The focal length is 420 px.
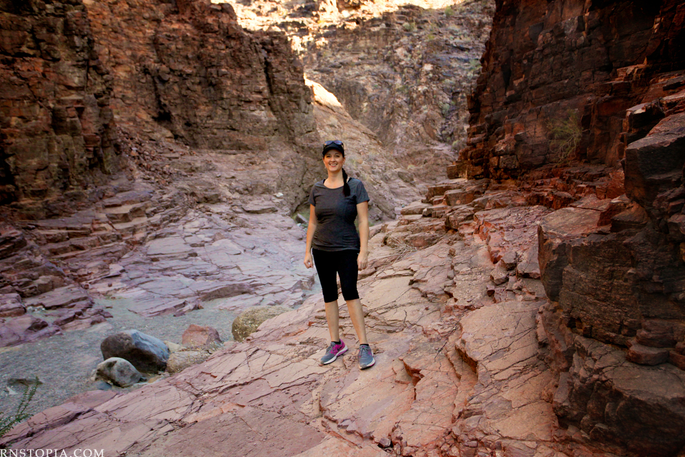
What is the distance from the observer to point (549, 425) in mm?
2125

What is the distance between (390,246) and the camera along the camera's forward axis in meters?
8.21

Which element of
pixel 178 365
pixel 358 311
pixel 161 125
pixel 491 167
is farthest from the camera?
pixel 161 125

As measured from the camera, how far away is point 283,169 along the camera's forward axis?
63.9 feet

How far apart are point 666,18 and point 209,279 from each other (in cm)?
1013

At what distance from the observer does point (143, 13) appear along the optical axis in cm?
1887

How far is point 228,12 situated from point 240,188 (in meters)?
9.21

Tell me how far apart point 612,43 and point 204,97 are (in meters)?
17.1

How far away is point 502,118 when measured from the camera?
925 centimetres

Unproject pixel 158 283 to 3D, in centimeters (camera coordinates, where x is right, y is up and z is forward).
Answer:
(-453, -136, 1020)

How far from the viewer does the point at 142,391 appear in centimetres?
460

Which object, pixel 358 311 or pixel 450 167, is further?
pixel 450 167

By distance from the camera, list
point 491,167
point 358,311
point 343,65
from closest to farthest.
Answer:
point 358,311 < point 491,167 < point 343,65

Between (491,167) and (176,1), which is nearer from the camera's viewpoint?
(491,167)

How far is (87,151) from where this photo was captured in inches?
485

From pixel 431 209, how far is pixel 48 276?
827 cm

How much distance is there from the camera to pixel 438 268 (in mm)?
5546

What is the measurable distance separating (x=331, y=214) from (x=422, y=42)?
33928 millimetres

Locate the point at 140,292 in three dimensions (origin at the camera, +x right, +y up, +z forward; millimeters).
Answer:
(-4693, -1488, 9628)

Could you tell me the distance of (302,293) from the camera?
1047 cm

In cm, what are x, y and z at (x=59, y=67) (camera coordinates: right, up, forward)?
(-791, 451, 1155)

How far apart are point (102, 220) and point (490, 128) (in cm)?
1069

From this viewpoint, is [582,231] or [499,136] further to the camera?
[499,136]
